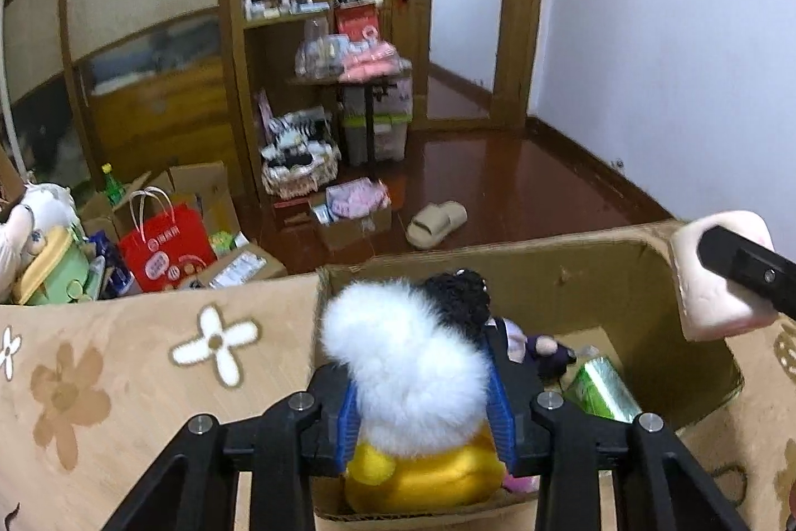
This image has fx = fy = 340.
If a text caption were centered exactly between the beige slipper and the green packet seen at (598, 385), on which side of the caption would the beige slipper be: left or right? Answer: left
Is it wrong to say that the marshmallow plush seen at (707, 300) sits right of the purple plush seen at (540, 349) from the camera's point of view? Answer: no
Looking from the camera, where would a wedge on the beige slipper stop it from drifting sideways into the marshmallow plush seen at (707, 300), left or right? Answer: right
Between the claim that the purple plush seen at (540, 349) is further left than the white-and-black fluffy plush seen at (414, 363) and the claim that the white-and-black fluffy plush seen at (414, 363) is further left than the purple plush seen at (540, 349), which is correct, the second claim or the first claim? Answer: the second claim
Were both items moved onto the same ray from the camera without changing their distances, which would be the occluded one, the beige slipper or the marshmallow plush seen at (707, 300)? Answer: the beige slipper
